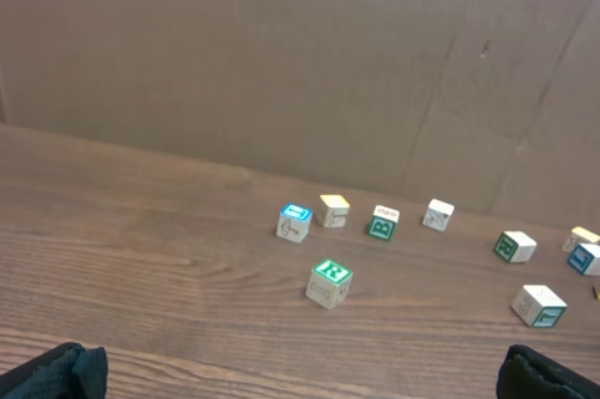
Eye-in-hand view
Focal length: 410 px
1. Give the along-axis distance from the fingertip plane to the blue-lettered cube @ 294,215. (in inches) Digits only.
13.3
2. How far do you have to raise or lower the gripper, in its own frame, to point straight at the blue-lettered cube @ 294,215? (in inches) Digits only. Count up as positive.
-4.6
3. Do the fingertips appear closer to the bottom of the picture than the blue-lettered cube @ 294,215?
yes
